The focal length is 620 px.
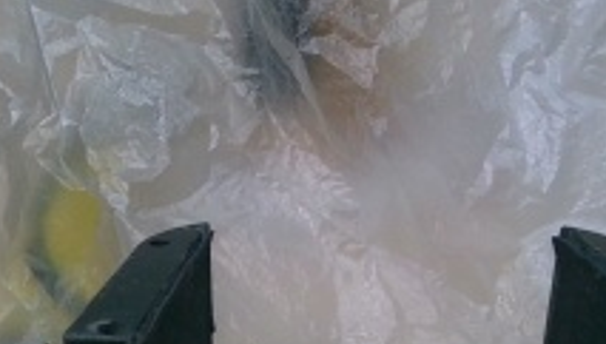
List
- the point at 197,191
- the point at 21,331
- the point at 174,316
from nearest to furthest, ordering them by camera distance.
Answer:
the point at 174,316 < the point at 21,331 < the point at 197,191

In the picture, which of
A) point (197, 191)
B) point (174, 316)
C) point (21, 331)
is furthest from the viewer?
point (197, 191)

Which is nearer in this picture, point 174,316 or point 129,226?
point 174,316

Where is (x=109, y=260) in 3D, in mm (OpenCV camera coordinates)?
(-65, 30, 208)

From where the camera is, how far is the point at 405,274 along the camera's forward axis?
20.5 centimetres

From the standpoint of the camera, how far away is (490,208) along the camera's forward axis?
22.3cm

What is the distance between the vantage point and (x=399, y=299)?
19.8 centimetres

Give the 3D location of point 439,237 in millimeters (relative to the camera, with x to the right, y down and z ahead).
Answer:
(48, 23, 214)

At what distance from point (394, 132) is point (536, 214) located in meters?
0.061

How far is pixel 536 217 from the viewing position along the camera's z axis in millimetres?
221

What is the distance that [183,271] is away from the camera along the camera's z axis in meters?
0.085

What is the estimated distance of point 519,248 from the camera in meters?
0.212

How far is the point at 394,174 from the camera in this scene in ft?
0.758

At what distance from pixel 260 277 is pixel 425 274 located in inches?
2.18

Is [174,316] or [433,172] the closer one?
[174,316]

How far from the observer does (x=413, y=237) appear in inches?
8.44

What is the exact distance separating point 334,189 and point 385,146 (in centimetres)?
2.7

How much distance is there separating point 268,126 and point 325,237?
0.165ft

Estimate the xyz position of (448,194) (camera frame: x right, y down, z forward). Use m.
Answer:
(0.054, 0.009, 0.227)

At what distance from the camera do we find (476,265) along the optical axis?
0.678ft

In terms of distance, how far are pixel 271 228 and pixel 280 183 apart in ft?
0.067

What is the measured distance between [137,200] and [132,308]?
0.502 feet
